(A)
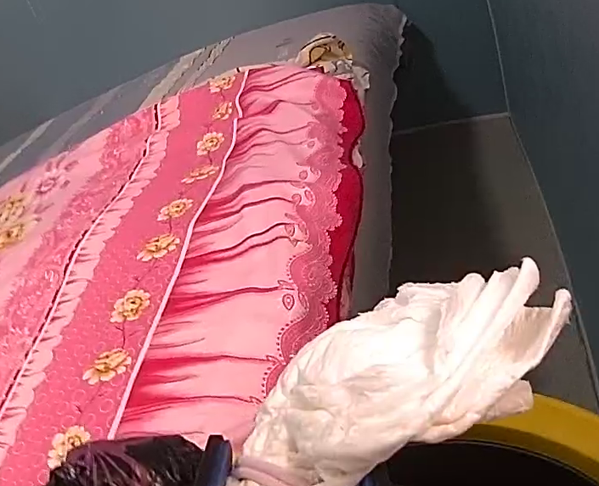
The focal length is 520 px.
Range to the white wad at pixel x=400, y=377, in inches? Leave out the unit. 3.7
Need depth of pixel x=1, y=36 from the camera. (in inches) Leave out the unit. 66.7
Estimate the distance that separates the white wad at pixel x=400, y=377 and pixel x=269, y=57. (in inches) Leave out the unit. 47.0
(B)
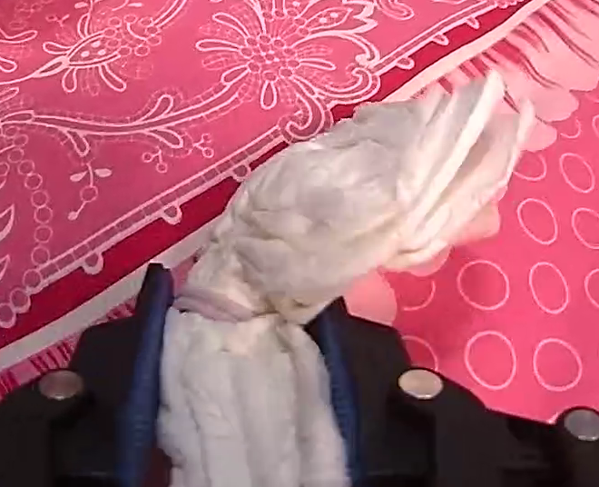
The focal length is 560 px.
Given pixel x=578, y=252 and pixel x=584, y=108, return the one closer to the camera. pixel x=578, y=252
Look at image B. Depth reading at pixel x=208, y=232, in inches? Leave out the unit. 5.5
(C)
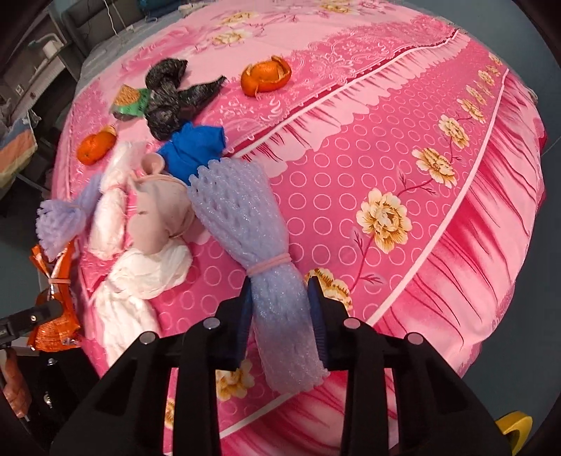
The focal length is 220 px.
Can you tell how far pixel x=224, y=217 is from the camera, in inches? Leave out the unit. 4.6
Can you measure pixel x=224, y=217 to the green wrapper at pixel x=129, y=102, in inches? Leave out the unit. 11.5
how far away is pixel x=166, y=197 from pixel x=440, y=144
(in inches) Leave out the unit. 10.7
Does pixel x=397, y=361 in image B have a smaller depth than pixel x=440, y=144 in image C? Yes
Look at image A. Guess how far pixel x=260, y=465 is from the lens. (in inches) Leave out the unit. 4.1
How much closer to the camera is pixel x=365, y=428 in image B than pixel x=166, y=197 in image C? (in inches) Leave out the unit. 2.1
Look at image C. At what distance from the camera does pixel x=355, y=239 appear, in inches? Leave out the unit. 6.2
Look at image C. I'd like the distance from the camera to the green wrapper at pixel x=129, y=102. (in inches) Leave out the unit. 8.8
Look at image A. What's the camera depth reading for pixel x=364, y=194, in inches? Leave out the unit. 25.0
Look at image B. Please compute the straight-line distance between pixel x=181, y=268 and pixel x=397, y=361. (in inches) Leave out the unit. 2.4
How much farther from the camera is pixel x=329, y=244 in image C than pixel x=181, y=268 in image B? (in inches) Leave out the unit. 1.0
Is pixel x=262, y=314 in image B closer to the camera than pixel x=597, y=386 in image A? Yes
